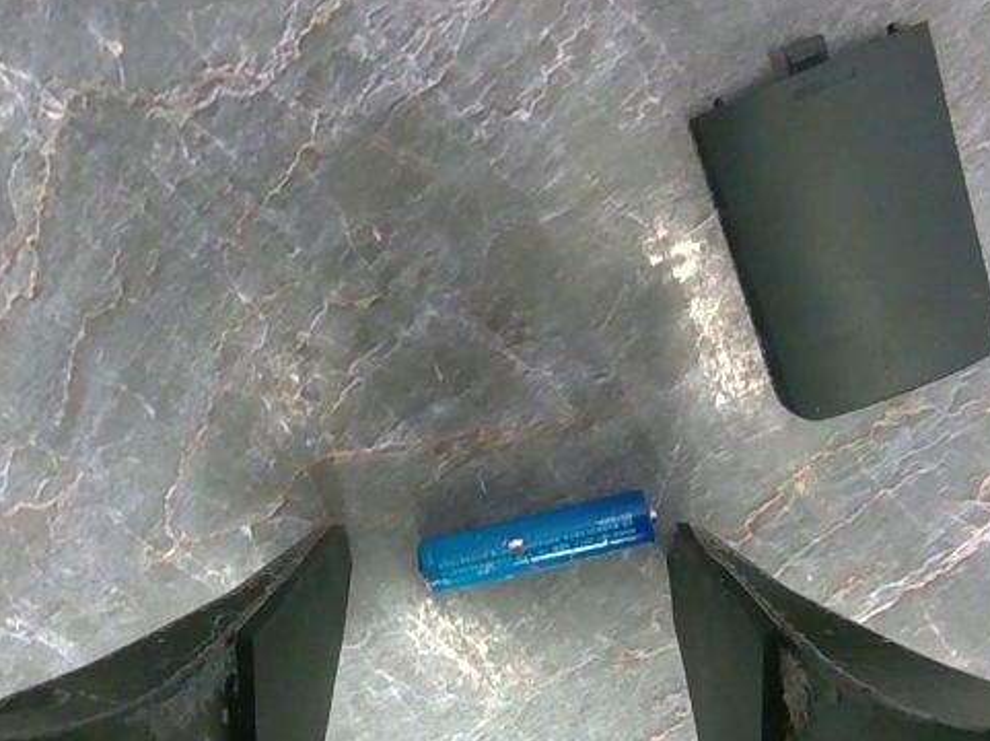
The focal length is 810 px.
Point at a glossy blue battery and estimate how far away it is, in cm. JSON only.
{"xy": [548, 540], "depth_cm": 14.5}
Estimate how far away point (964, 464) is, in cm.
14.9
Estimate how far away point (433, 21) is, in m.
0.13
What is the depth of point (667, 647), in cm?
15.9
